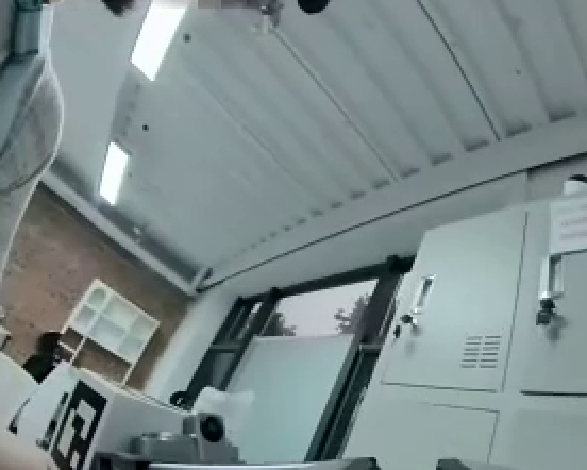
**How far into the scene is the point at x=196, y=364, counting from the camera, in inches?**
137 in.

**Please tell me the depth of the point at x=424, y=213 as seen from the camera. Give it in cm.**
180 cm.

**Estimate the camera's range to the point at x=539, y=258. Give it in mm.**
451 mm.

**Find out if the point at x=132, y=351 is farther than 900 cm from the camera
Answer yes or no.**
No.

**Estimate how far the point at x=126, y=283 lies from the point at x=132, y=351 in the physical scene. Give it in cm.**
77 cm.

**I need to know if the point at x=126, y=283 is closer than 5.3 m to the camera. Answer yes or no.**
Yes.

